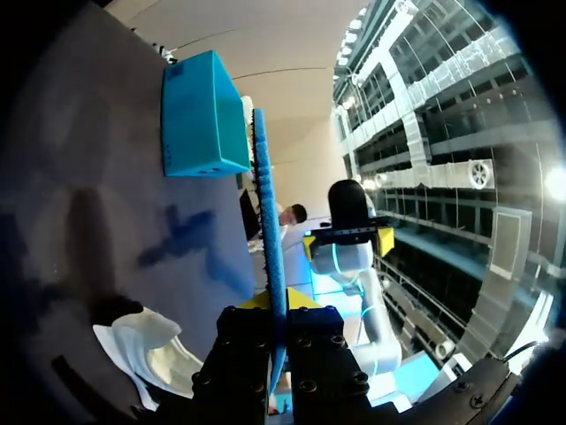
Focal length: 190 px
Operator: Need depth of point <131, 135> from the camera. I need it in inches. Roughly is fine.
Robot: 9 in
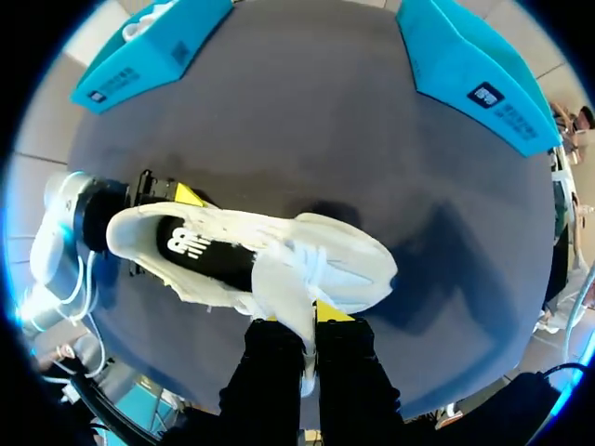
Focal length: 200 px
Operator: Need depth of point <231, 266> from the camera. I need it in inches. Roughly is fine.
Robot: 7 in
